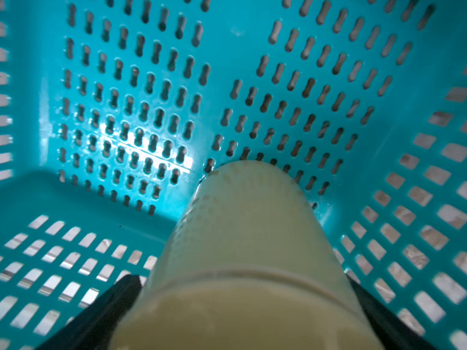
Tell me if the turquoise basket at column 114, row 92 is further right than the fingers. no
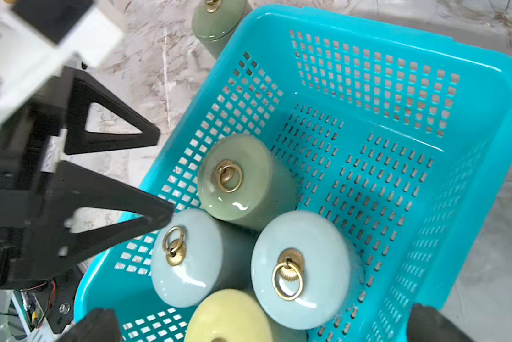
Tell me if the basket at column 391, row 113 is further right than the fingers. yes
